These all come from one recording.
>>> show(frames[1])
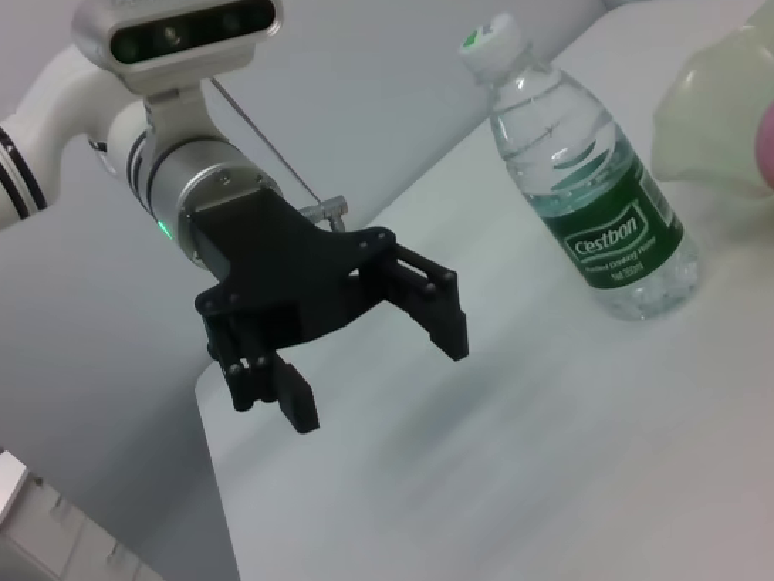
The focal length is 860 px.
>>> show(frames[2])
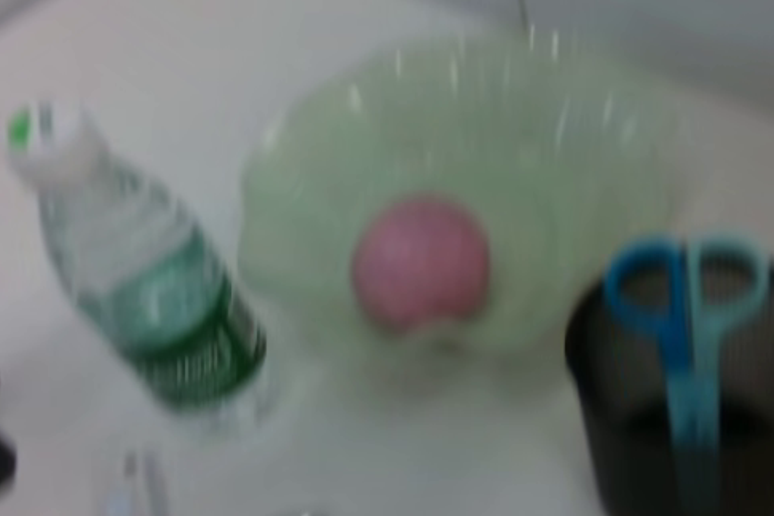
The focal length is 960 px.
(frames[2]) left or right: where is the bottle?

left

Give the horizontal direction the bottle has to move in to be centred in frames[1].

left

